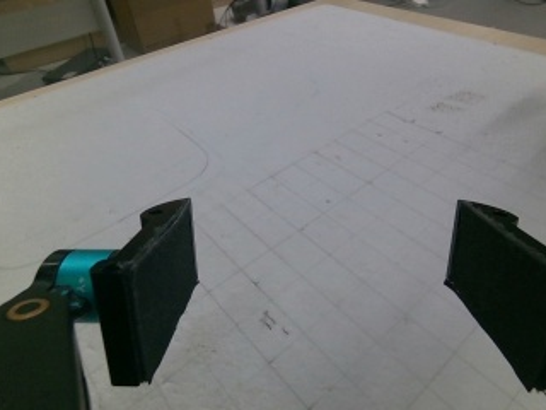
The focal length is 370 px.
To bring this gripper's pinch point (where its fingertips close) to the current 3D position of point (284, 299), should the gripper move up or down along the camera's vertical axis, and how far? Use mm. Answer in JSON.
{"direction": "down", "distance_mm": 37}

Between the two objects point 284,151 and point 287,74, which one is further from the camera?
point 287,74

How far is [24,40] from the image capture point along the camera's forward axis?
1568 mm

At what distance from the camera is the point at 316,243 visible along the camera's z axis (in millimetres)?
198

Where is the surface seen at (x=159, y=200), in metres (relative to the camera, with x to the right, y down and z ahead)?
(-0.070, -0.003, 0.234)

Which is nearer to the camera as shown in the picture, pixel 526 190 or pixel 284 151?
pixel 526 190

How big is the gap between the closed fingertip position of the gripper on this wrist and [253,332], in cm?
7.3

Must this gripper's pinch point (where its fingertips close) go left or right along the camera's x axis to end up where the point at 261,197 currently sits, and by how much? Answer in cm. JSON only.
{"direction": "left", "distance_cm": 2.0}

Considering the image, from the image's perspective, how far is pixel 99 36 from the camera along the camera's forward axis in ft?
7.448

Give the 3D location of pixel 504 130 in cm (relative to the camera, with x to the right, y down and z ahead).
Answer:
(17.0, -5.5, 26.5)

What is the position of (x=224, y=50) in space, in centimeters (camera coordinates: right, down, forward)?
(-5.4, -17.5, 42.0)

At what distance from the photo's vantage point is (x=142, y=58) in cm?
42.0

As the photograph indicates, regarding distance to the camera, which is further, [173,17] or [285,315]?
[173,17]

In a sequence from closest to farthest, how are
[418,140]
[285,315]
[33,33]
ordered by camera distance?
1. [285,315]
2. [418,140]
3. [33,33]

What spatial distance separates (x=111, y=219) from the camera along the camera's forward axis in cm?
22.4

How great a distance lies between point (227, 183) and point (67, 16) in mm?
1872

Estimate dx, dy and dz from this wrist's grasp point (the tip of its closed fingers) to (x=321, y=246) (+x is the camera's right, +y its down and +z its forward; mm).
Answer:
(12, 15, 84)

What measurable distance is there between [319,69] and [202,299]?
0.890 feet

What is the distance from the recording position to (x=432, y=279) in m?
0.176

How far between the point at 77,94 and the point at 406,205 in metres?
0.321

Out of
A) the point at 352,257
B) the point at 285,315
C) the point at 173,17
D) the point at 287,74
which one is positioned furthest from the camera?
the point at 173,17

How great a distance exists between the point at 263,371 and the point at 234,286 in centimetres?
4.5

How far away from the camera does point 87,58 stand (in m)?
2.219

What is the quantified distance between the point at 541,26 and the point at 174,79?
258.6cm

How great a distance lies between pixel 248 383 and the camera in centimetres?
14.7

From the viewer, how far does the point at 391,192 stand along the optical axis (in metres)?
0.224

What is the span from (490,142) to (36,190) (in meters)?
0.314
